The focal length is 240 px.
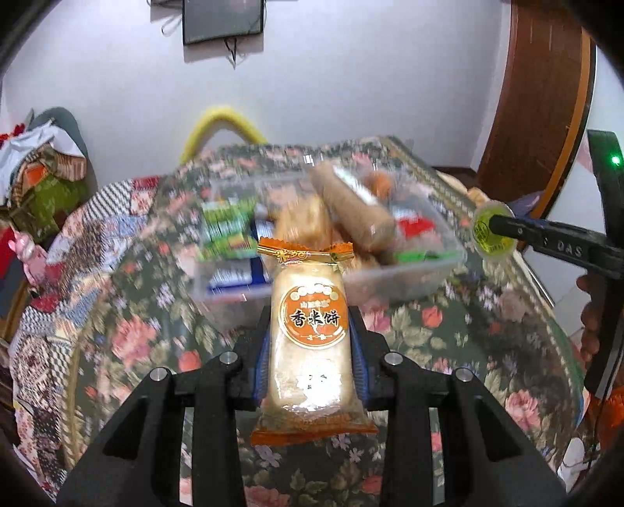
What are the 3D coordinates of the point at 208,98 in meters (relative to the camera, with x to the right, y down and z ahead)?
(-0.554, -0.813, 0.996)

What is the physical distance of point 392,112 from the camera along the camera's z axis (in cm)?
134.0

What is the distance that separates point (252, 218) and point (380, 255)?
0.121 meters

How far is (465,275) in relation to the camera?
27.2 cm

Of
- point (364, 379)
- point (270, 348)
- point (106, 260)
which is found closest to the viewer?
point (364, 379)

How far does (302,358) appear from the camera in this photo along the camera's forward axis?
0.087 meters

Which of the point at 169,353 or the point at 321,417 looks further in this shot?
the point at 169,353

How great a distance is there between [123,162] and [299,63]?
1169 mm

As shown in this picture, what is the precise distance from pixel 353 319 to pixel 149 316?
242 mm

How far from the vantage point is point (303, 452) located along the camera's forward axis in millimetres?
142

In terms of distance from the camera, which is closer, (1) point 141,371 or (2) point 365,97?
(1) point 141,371

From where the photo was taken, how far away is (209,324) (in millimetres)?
227

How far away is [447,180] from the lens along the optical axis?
0.452 m

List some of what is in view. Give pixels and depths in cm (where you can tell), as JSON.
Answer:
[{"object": "clear plastic bin", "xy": [413, 280]}, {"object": "long brown roll", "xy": [353, 212], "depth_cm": 20.2}, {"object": "rice cracker pack", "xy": [310, 343], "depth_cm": 9.1}, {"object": "floral bedspread", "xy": [448, 335], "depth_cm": 21.6}]

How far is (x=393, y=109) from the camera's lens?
1323 mm

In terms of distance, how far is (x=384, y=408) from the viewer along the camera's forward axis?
0.064m

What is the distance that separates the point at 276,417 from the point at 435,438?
16.9cm

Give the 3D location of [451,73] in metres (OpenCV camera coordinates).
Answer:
(0.995, -1.285, 1.146)
